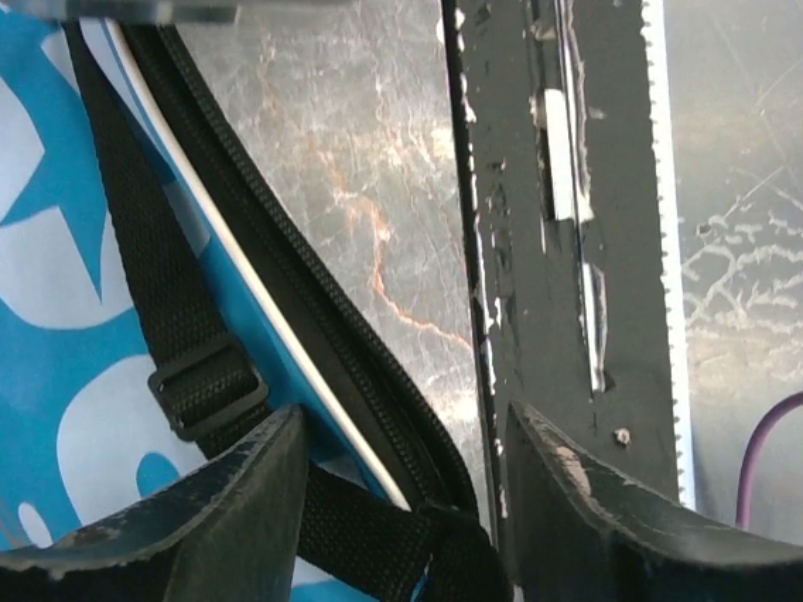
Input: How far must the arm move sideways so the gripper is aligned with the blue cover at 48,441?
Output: Left 10.6 centimeters
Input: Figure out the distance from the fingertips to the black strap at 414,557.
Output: 3.3 centimeters
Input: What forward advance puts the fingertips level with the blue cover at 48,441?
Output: 1.2 centimeters
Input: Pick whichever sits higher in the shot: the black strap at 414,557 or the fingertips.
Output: The fingertips
